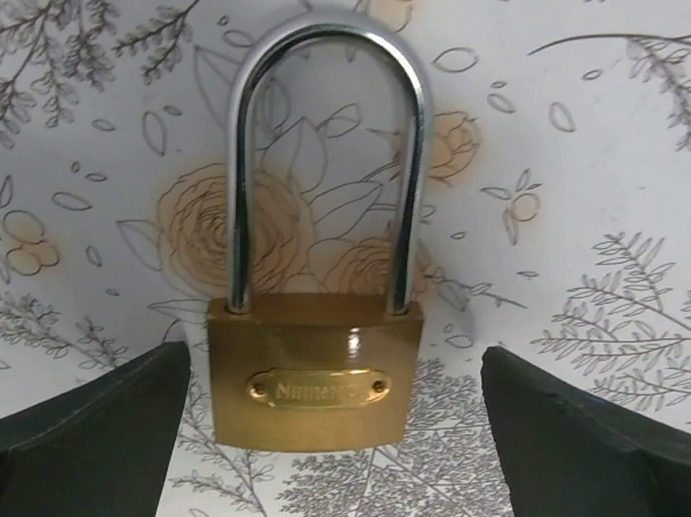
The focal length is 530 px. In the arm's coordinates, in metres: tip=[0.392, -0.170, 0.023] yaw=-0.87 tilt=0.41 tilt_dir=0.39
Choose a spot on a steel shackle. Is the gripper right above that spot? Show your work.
Steel shackle: pixel (327, 131)
Spot straight below the gripper: (332, 358)
Gap right in the picture ~ -0.001 m
Gap up in the picture ~ 0.062 m
Picture right, in the arm's axes = (cos(yaw), sin(yaw)) = (cos(-0.87), sin(-0.87)) = (0.645, -0.764)
Picture up, in the arm's axes = (-sin(yaw), cos(yaw)) = (0.764, 0.645)
Move = gap right * picture right + gap up * picture up = -0.001 * (0.645, -0.764) + 0.062 * (0.764, 0.645) = (0.047, 0.041) m
Target = tip + move = (0.392, -0.170) + (0.047, 0.041) = (0.439, -0.129) m
Length of the move = sqrt(0.047**2 + 0.041**2) = 0.062 m
Lined up (within 0.02 m)? 0.062 >= 0.02, so no
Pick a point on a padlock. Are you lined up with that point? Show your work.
Padlock: pixel (316, 387)
Spot straight below the gripper: (332, 358)
Gap right in the picture ~ -0.006 m
Gap up in the picture ~ 0.000 m
Picture right, in the arm's axes = (cos(yaw), sin(yaw)) = (cos(-0.87), sin(-0.87)) = (0.645, -0.764)
Picture up, in the arm's axes = (-sin(yaw), cos(yaw)) = (0.764, 0.645)
Move = gap right * picture right + gap up * picture up = -0.006 * (0.645, -0.764) + 0.000 * (0.764, 0.645) = (-0.004, 0.005) m
Target = tip + move = (0.392, -0.170) + (-0.004, 0.005) = (0.388, -0.165) m
Length of the move = sqrt((-0.004)**2 + 0.005**2) = 0.006 m
Lined up (within 0.02 m)? 0.006 < 0.02, so yes
